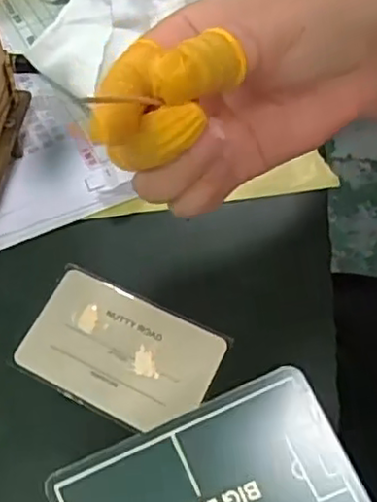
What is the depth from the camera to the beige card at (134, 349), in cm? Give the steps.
Edge pixels: (38, 316), (204, 398)
Real span across the line of sight ≈ 8.5 cm
Span in the image = √((204 - 38)² + (398 - 316)²) = 185 px
Focal length ≈ 650 px
Distance = focal length · real span / span in the image = 650 · 8.5 / 185 = 29.9 cm
